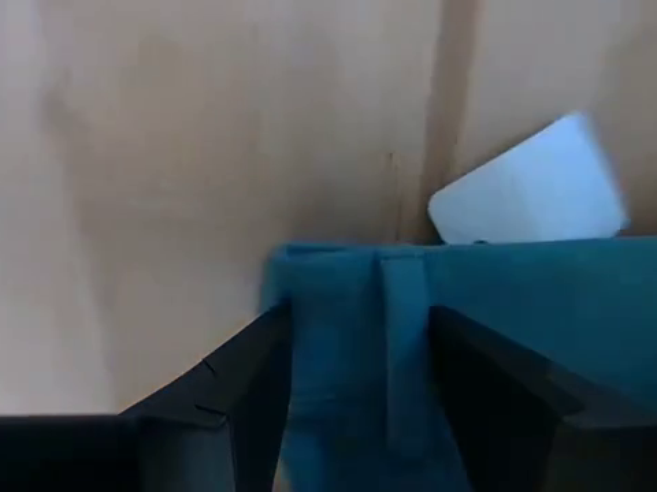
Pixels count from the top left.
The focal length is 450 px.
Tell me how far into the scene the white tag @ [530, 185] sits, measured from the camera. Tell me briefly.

Maybe 4.6 inches.

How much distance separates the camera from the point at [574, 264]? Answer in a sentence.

The camera is 4.1 inches from the point at [574, 264].

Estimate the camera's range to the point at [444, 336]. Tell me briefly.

Depth: 3.7 inches.

